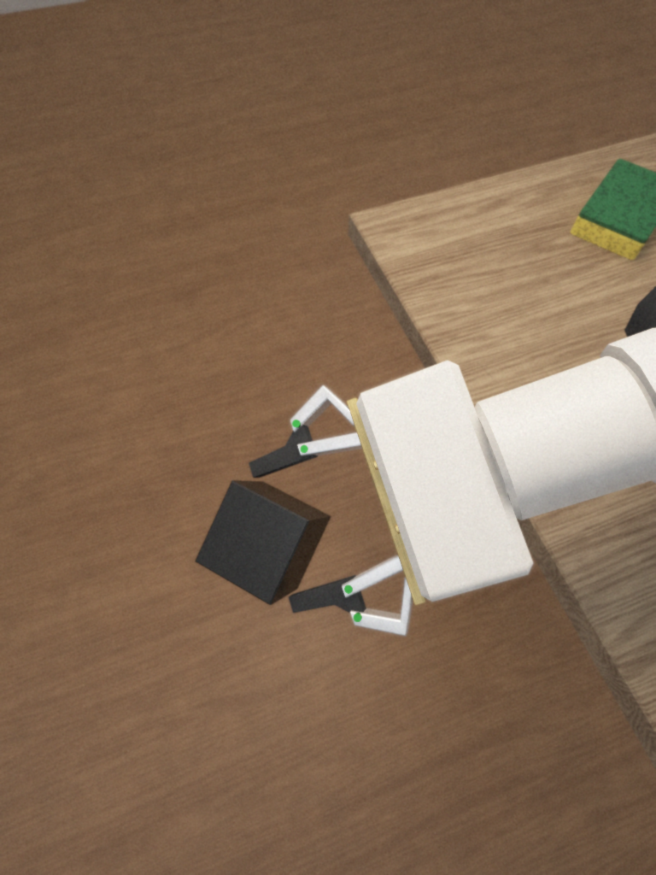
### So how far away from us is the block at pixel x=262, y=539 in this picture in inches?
10.8 inches.

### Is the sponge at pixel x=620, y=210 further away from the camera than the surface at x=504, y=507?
Yes.

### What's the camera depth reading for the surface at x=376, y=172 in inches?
74.1 inches.

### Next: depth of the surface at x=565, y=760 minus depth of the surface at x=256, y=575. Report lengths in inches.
30.2 inches.

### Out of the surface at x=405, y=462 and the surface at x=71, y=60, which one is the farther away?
The surface at x=71, y=60.

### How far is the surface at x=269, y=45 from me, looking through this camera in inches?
89.6 inches.

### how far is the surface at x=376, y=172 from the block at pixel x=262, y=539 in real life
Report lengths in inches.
75.0 inches.

